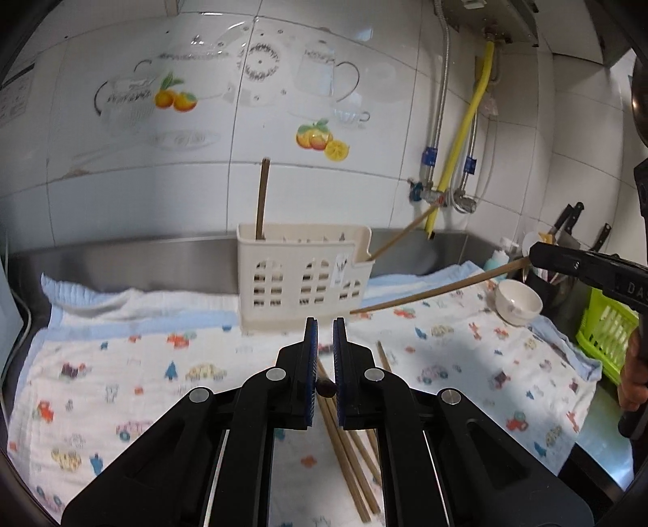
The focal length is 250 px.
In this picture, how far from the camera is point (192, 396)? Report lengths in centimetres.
6.3 cm
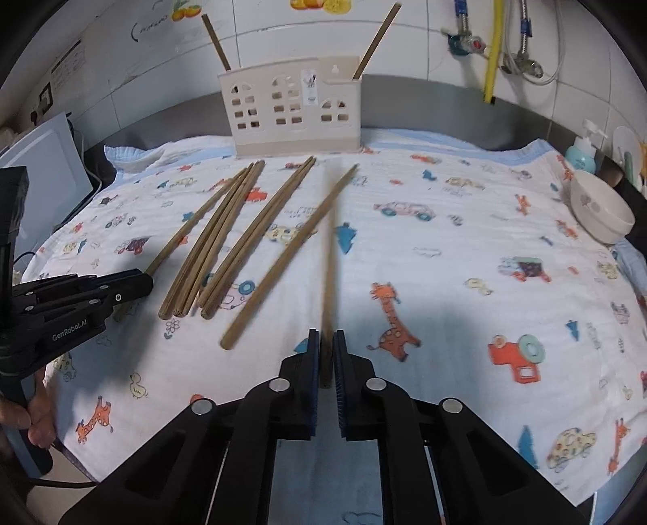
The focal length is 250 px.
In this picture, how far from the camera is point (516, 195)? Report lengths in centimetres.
23.4 cm
